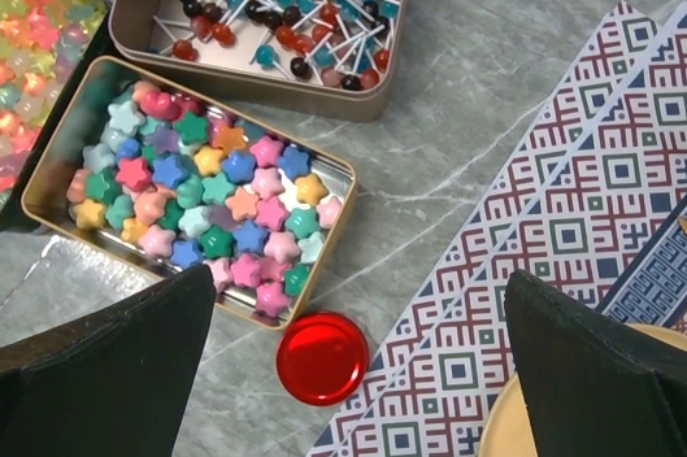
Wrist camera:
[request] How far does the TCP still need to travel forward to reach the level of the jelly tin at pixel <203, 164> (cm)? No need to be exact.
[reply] 17 centimetres from the fingertips.
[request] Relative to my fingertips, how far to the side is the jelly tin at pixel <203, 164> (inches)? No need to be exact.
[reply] It's 5 inches to the left.
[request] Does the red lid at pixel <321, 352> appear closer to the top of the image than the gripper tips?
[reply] No.
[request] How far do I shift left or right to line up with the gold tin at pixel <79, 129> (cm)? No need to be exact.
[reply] For the gold tin at pixel <79, 129>: 20 centimetres to the left.
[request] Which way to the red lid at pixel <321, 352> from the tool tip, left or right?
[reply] Left!
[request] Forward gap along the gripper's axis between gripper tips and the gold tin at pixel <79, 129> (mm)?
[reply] I'd say 184 millimetres.
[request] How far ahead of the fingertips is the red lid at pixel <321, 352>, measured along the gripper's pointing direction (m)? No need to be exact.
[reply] 0.07 metres more.
